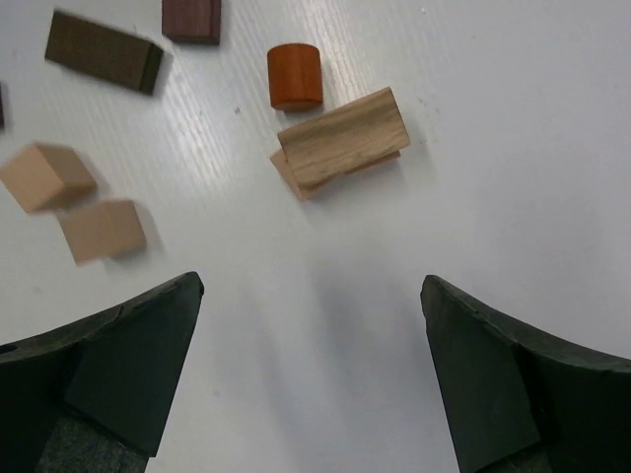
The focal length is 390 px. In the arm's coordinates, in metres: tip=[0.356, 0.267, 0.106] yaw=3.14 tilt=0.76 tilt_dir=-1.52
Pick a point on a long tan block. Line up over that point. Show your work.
Long tan block: at (362, 132)
Where the gripper would land: (323, 246)
Gap right in the image ≈ 0.021 m
Gap up in the image ≈ 0.063 m
Image right, in the arm's axes = (cos(yaw), sin(yaw)) = (cos(3.14), sin(3.14)) = (-1.000, 0.002)
Image up, in the arm's axes = (-sin(yaw), cos(yaw)) = (-0.002, -1.000)
Move = gap right · image right + gap up · image up = 0.021 · (-1.000, 0.002) + 0.063 · (-0.002, -1.000) = (-0.021, -0.063) m
Target = tip + move = (0.356, 0.267) + (-0.021, -0.063) = (0.335, 0.204) m
Length of the move = √((-0.021)² + (-0.063)²) = 0.066 m
Lined up before the move (within 0.02 m)? 0.066 ≥ 0.02, so no
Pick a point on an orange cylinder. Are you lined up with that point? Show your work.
Orange cylinder: at (294, 68)
Where the gripper would land: (323, 246)
Gap right in the image ≈ -0.014 m
Gap up in the image ≈ 0.099 m
Image right, in the arm's axes = (cos(yaw), sin(yaw)) = (cos(3.14), sin(3.14)) = (-1.000, 0.002)
Image up, in the arm's axes = (-sin(yaw), cos(yaw)) = (-0.002, -1.000)
Move = gap right · image right + gap up · image up = -0.014 · (-1.000, 0.002) + 0.099 · (-0.002, -1.000) = (0.014, -0.099) m
Target = tip + move = (0.356, 0.267) + (0.014, -0.099) = (0.370, 0.168) m
Length of the move = √(0.014² + (-0.099)²) = 0.100 m
Lined up (within 0.02 m)? 0.100 ≥ 0.02, so no
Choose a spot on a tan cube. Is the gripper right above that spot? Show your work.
Tan cube: at (46, 177)
Where the gripper would land: (323, 246)
Gap right in the image ≈ -0.155 m
Gap up in the image ≈ 0.043 m
Image right, in the arm's axes = (cos(yaw), sin(yaw)) = (cos(3.14), sin(3.14)) = (-1.000, 0.002)
Image up, in the arm's axes = (-sin(yaw), cos(yaw)) = (-0.002, -1.000)
Move = gap right · image right + gap up · image up = -0.155 · (-1.000, 0.002) + 0.043 · (-0.002, -1.000) = (0.155, -0.043) m
Target = tip + move = (0.356, 0.267) + (0.155, -0.043) = (0.511, 0.224) m
Length of the move = √(0.155² + (-0.043)²) = 0.161 m
Lined up (within 0.02 m)? 0.161 ≥ 0.02, so no
